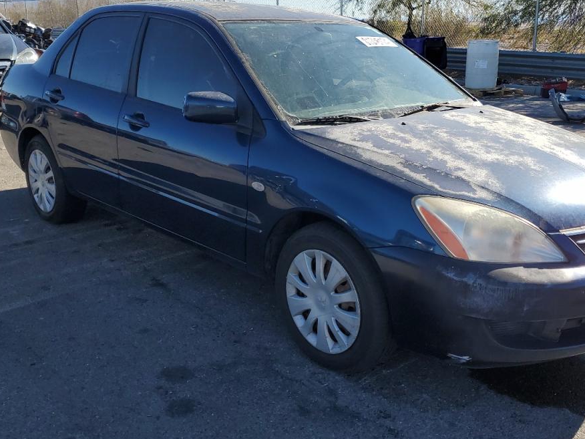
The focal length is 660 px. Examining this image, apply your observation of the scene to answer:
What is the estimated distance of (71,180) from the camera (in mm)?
4875

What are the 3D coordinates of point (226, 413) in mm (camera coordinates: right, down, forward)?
(-279, 825, 2877)

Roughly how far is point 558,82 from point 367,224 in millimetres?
10991

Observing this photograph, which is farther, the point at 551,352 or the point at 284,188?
the point at 284,188

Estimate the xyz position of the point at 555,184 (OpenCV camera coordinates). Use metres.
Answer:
(1.18, -0.16, 2.93)

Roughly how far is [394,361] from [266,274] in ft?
2.59

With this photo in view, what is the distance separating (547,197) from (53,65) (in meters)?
3.76

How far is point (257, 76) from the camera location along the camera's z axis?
353 cm

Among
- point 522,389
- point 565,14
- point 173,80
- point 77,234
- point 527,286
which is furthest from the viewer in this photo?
point 565,14

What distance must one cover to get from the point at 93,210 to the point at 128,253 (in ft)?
3.51

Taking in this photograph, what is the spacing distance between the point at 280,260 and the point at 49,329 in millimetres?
1345

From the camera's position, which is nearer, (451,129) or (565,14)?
(451,129)

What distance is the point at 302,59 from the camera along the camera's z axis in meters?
3.81

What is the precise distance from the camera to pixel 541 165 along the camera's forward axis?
309 centimetres

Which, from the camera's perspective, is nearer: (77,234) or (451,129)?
(451,129)

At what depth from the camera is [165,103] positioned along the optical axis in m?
3.93

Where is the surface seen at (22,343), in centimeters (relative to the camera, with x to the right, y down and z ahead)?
(-139, 63, 348)

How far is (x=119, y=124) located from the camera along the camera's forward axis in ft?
13.8

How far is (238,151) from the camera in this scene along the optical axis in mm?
3442

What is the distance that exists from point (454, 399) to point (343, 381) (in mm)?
506

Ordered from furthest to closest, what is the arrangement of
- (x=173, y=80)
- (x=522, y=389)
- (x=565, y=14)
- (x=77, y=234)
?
(x=565, y=14) > (x=77, y=234) > (x=173, y=80) > (x=522, y=389)

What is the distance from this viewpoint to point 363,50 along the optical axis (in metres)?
4.17

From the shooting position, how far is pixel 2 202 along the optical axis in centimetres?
595
